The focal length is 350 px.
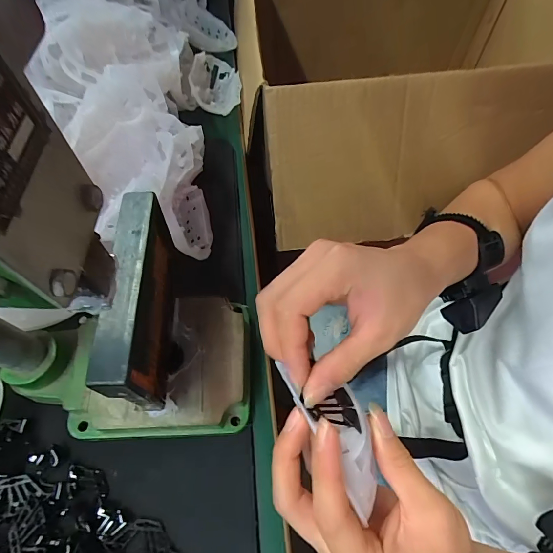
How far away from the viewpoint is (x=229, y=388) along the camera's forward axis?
0.286 m

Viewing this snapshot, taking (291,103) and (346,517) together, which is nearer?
(346,517)

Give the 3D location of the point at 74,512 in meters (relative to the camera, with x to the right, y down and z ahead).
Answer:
(-0.150, 0.174, 0.261)

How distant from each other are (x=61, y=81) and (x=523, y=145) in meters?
0.519

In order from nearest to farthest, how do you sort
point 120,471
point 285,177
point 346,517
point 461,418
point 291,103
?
point 346,517
point 120,471
point 461,418
point 291,103
point 285,177

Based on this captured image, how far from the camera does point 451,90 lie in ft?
1.298

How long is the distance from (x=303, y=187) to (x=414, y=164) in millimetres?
143

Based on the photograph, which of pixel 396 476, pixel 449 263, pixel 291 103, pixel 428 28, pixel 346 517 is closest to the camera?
pixel 346 517

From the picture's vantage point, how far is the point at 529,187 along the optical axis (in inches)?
13.02

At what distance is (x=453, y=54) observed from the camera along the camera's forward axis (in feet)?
2.835

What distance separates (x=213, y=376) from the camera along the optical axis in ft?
0.946

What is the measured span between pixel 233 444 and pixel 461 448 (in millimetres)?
232

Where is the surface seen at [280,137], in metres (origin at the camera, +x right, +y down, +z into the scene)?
(0.004, -0.159, 0.404)

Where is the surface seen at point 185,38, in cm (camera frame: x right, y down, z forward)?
(-12.0, -31.4, 46.7)

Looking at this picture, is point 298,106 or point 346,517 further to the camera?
point 298,106

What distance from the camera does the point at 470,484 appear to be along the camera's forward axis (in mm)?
362

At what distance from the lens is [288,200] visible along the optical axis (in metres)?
0.449

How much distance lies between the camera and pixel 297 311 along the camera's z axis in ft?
0.629

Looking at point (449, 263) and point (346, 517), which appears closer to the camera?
point (346, 517)

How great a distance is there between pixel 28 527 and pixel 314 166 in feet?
1.395

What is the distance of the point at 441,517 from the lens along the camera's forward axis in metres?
0.190

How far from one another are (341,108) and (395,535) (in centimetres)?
38.1
